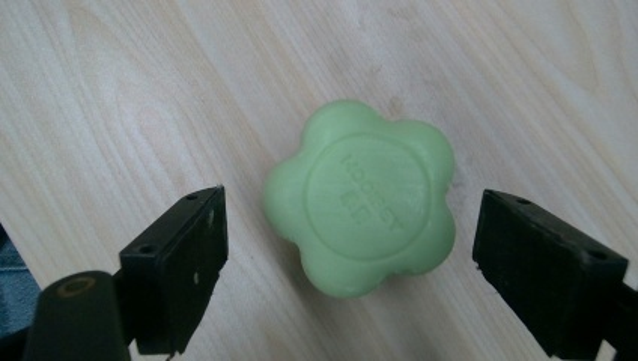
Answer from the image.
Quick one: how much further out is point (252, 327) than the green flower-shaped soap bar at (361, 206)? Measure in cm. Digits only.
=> 3.3
